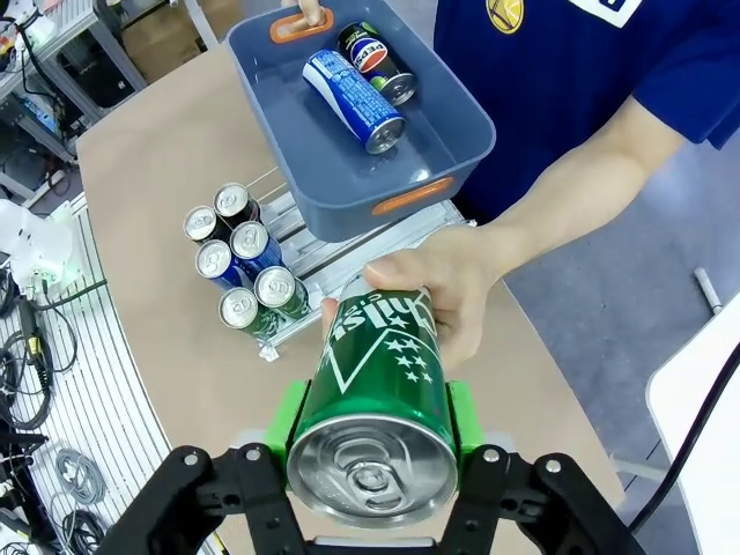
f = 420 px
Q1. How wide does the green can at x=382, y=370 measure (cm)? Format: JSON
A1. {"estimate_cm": 4.2}

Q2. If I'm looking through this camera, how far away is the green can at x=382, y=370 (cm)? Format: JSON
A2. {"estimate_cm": 11.7}

